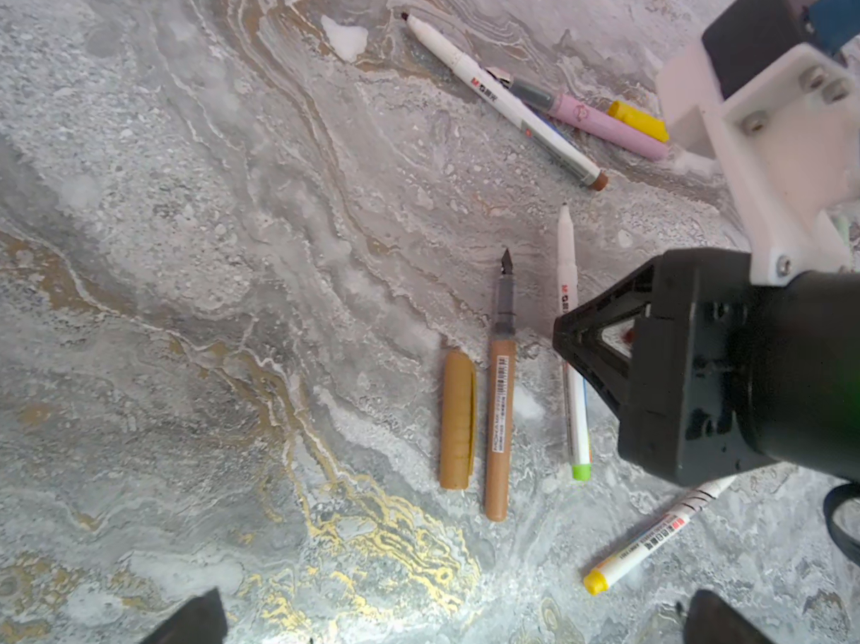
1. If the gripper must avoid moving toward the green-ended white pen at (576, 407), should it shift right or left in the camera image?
left
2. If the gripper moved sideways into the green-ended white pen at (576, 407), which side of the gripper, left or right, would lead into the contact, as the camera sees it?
right
